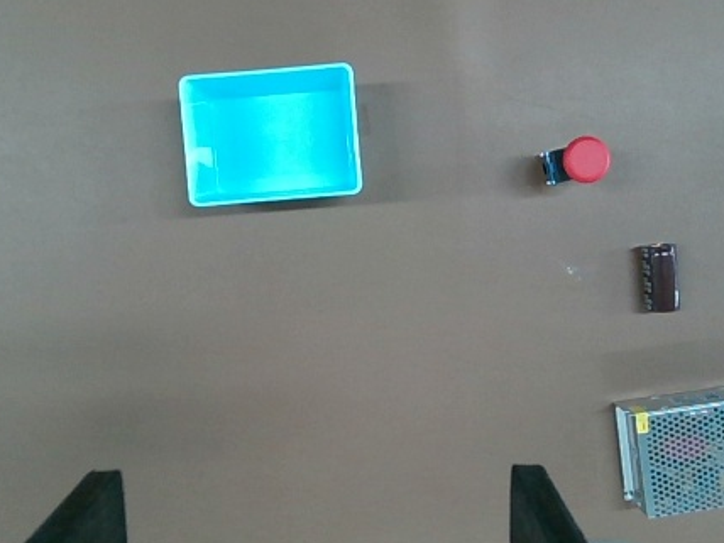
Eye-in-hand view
The z-distance from the camera to the point at (213, 239) is 61.5 centimeters.
The camera is separated from the point at (594, 39) by 59.7 centimeters.
The segment joining the point at (195, 403) and the point at (594, 39) has a length of 50.8 centimeters.
Looking through the camera, the point at (547, 403) is about 63.2 centimeters away.
Going straight from the point at (718, 442) to the point at (295, 273) covers 42.0 centimeters.
The point at (54, 430) appears at a camera distance of 63.2 centimeters.
